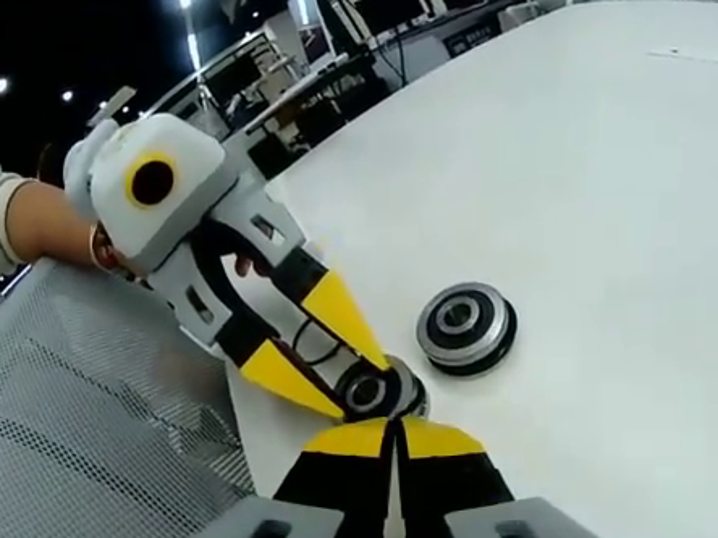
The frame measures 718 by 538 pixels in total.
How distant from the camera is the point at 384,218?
276mm

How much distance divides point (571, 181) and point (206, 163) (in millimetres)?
216

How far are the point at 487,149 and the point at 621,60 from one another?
252mm

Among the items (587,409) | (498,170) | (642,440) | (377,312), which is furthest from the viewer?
(498,170)

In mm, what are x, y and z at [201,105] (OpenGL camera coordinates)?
(-2438, 2438, -4392)

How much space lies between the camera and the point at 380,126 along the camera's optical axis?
0.480 metres

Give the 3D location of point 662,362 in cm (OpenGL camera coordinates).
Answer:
(11.4, -3.7, -8.8)

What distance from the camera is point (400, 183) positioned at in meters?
0.307

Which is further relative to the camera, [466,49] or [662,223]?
[466,49]

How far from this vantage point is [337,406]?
0.443 ft

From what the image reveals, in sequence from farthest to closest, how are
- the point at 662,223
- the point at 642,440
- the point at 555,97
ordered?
the point at 555,97, the point at 662,223, the point at 642,440

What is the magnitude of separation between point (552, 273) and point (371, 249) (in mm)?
136

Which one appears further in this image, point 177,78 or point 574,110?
point 177,78

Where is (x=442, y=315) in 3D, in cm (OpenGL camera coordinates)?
(3.6, -2.1, -14.6)

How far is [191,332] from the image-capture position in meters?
0.154

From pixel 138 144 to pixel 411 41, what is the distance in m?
2.180

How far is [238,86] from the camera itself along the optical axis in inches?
122.40

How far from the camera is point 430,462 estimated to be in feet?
0.247

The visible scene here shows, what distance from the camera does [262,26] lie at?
410.9 centimetres

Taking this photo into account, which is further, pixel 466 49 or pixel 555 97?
pixel 466 49

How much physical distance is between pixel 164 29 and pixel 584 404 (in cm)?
482.5

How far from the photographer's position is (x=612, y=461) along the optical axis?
0.260ft

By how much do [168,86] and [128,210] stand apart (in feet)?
18.707
